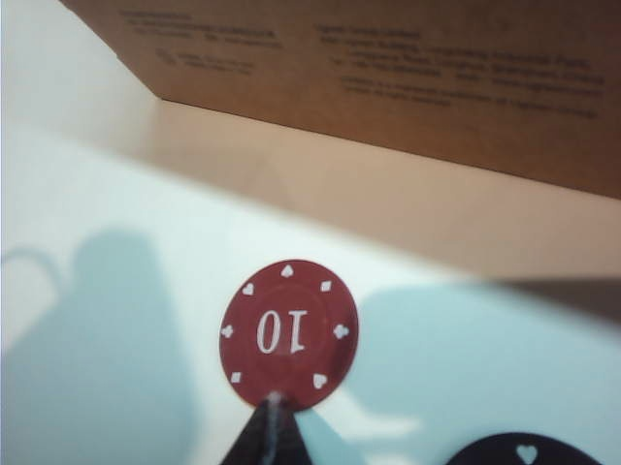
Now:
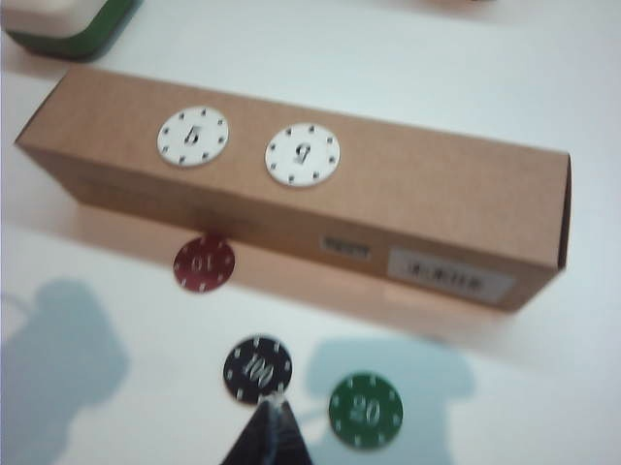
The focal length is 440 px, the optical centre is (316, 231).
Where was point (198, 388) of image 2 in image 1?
out of view
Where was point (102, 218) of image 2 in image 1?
[188, 120]
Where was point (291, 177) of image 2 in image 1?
out of view
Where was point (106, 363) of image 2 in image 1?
[161, 410]
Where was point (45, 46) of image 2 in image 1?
out of view
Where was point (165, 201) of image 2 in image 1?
[286, 46]
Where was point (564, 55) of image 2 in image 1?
out of view
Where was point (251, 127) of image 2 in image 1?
out of view
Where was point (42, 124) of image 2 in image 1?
out of view
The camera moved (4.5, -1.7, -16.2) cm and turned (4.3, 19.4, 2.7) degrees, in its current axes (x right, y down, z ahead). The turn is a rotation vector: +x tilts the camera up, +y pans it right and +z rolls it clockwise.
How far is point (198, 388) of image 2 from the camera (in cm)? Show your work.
In image 1: out of view, so can't triangulate
Depth by eye: about 24.7 cm
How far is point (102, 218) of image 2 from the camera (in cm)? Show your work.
In image 1: (188, 120)
Lens distortion: small
With the camera's turn undone = (188, 120) rotated by (-4.3, -19.4, -2.7) degrees = (-1, 149)
Shift in x = -1 - 102 = -103 px
Pixels from centre = -1 - 316 = -317 px
Depth = (focal length * move right - pixels from centre * move ahead) / shift = (440 * 4.5 - (-317) * (-16.2)) / (-103) = (1980 - 5135.4) / (-103) = -3155.4 / (-103) = 30.6 cm
